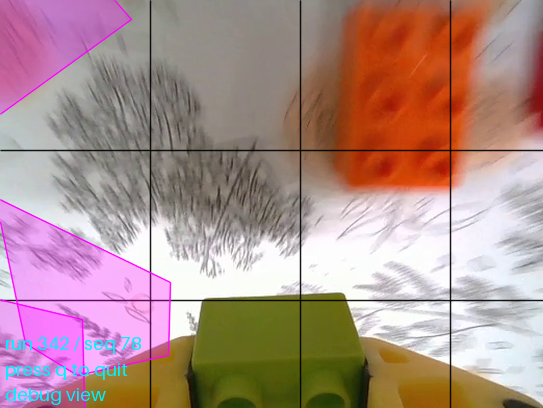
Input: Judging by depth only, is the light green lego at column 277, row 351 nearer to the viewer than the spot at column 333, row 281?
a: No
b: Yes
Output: b: Yes
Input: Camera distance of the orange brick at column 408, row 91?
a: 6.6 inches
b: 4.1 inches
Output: b: 4.1 inches
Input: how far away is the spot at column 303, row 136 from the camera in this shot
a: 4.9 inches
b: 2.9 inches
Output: a: 4.9 inches
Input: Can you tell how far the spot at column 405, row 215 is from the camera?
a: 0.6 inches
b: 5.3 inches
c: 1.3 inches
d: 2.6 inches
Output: b: 5.3 inches
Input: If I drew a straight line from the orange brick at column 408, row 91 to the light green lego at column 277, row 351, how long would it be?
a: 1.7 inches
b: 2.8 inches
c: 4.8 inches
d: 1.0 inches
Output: b: 2.8 inches
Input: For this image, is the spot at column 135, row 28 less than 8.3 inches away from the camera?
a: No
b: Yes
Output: b: Yes
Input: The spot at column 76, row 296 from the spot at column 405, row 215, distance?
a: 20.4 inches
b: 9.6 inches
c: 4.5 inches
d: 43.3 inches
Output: c: 4.5 inches
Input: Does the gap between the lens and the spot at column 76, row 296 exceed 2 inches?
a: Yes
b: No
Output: a: Yes
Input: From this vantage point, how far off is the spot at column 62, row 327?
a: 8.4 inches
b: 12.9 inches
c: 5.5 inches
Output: c: 5.5 inches
